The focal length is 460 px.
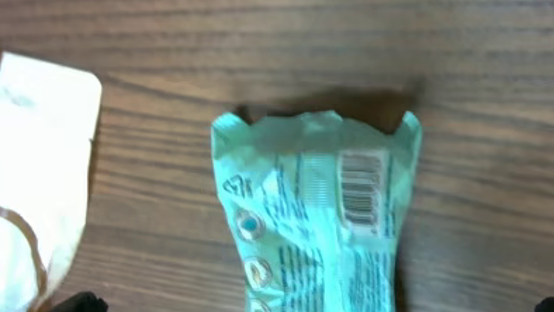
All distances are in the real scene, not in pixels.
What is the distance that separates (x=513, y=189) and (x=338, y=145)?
74 millimetres

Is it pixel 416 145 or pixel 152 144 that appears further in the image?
pixel 152 144

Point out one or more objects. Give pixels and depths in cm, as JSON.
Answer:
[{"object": "packet", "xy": [322, 252], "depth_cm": 16.6}]

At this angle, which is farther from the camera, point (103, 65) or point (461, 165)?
point (103, 65)

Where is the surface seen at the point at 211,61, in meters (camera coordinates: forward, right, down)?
(0.188, -0.026, -0.038)

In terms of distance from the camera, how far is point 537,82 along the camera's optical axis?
15.6 centimetres

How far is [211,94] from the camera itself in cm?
19.2

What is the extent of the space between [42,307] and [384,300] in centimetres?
18.0

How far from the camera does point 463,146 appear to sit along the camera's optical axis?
17.0 centimetres

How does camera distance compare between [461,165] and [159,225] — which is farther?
[159,225]

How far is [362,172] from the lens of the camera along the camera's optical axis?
14.9cm

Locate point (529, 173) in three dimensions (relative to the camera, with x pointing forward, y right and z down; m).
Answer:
(0.166, 0.097, 0.007)

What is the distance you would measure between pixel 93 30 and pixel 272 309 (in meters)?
0.135

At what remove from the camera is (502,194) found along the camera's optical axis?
171mm

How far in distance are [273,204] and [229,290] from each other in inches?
2.85

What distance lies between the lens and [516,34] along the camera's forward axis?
0.153 m

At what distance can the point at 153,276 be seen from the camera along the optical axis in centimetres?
22.7

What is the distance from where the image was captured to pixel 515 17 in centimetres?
15.2
